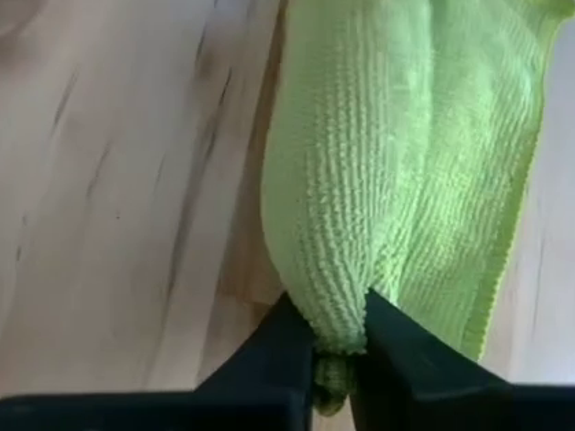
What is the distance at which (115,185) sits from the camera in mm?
101

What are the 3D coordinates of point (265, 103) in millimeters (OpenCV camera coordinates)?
(-5, -28, 112)

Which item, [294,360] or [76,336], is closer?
[294,360]

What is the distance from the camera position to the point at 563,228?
0.13 m

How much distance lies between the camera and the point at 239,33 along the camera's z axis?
4.42 inches

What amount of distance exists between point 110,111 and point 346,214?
0.06 meters

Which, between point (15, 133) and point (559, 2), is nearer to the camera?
point (15, 133)

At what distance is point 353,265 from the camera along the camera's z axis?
91 mm

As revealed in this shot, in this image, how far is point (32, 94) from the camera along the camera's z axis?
98 millimetres

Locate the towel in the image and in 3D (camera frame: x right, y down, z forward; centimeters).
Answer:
[391, 139], at (2.4, -1.8, 10.4)

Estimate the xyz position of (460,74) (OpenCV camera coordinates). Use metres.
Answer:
(0.046, -0.038, 0.120)

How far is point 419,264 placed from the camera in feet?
0.35

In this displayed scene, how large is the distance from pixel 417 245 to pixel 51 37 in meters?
0.10

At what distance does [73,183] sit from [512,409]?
3.68 inches

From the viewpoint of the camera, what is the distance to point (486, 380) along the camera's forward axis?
0.06 m

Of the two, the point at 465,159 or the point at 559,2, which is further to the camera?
the point at 559,2

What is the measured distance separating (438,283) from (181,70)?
0.264ft

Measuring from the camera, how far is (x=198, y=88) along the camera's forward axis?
10.8 cm
